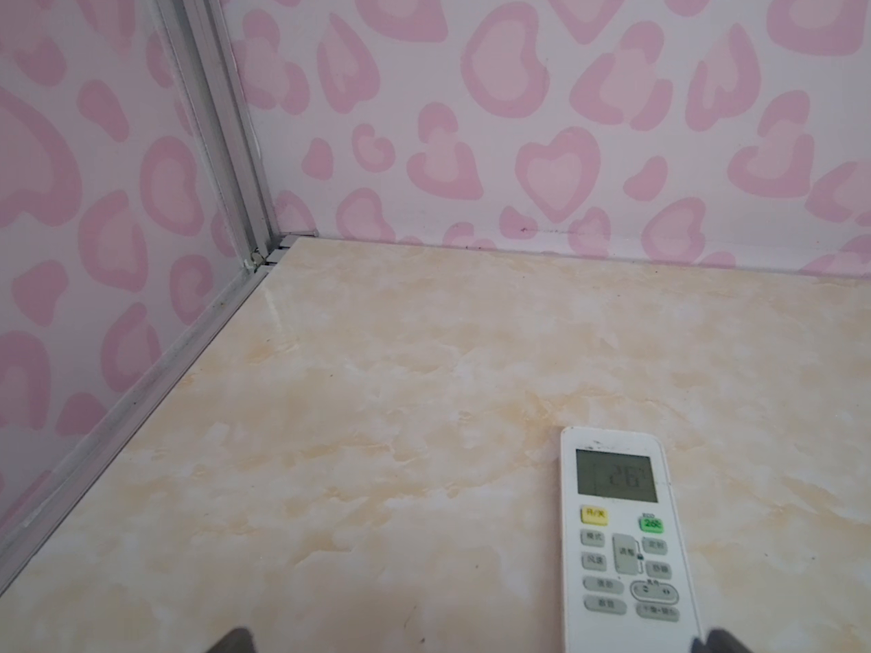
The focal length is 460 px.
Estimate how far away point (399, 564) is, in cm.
21.3
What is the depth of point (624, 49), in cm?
35.0
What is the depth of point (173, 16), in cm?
34.6
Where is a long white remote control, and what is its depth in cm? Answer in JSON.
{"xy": [630, 606], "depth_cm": 18.4}
